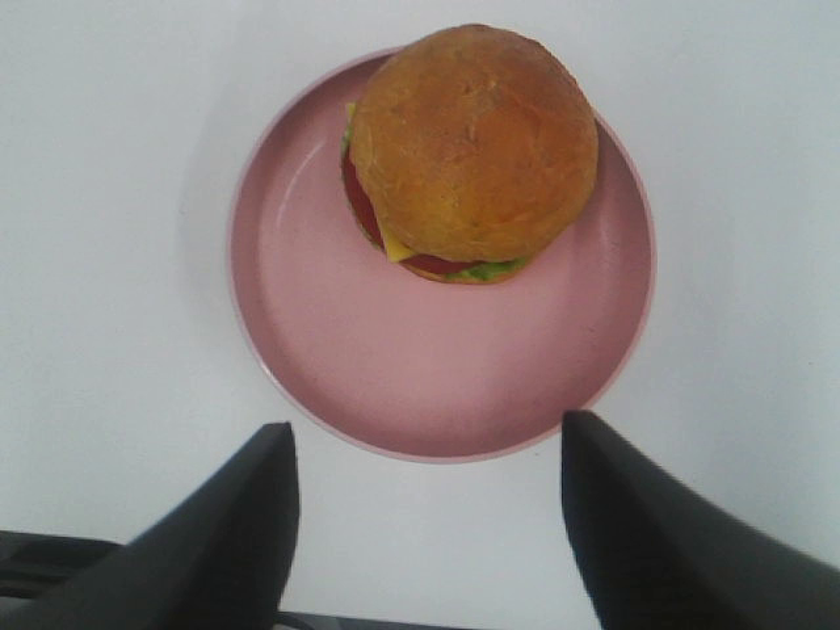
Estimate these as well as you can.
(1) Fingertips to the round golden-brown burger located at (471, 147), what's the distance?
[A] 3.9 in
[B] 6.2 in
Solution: B
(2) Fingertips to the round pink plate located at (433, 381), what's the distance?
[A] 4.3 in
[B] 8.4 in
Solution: B
